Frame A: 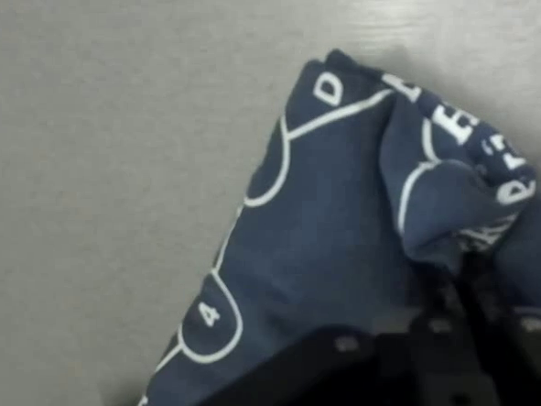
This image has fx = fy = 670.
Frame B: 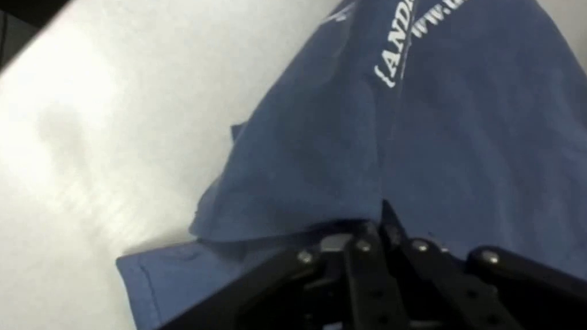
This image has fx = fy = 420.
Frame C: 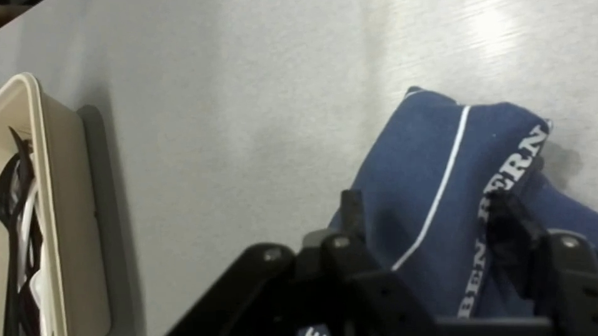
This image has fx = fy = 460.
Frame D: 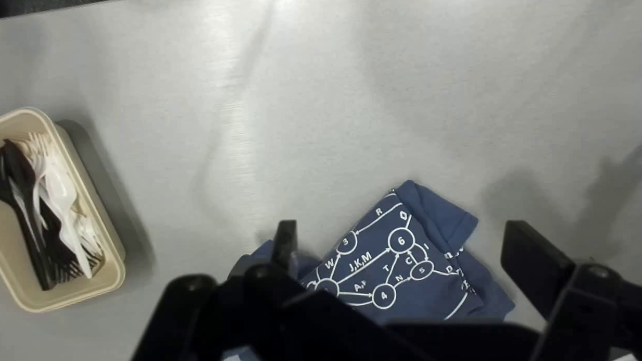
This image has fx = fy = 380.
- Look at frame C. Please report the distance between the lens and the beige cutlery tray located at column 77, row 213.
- ~340mm.
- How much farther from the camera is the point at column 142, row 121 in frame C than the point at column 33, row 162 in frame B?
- 107mm.
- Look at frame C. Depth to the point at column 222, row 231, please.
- ~284mm.
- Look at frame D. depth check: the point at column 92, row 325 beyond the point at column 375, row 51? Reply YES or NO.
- YES.
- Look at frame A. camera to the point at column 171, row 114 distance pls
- ~219mm.
